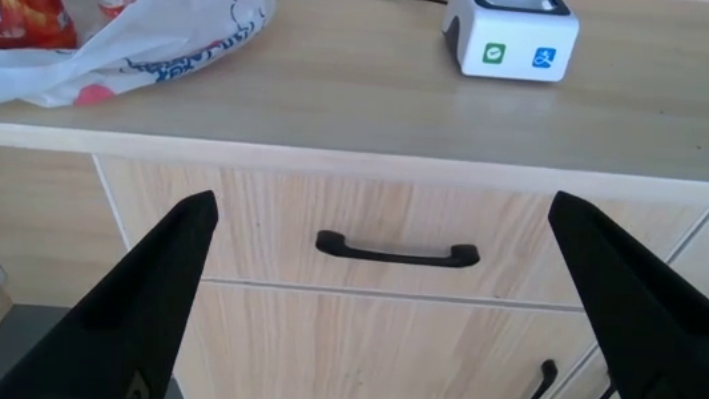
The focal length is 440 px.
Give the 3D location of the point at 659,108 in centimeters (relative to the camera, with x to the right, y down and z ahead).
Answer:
(27.2, -8.1, 39.2)

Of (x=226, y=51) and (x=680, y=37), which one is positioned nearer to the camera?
(x=226, y=51)

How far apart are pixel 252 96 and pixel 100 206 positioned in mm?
789

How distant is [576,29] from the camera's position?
0.378m

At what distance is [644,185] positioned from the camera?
0.308m

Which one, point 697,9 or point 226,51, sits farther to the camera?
point 697,9

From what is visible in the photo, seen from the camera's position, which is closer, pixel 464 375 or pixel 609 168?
pixel 609 168

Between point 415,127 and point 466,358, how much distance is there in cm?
26.7

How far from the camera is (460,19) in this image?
0.408 meters

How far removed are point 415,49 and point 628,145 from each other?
211 mm

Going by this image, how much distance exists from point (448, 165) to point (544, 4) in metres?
0.206

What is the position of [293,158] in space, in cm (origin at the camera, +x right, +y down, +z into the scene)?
(-4.0, -2.7, 30.0)

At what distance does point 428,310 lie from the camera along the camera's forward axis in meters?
0.405

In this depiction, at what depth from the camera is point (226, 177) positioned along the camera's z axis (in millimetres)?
316

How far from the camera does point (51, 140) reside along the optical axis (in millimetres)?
297

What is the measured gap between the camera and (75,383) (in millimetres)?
69

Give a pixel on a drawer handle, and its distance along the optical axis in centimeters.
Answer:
(398, 258), 33.8 centimeters

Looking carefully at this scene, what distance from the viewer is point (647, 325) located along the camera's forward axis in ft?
0.287
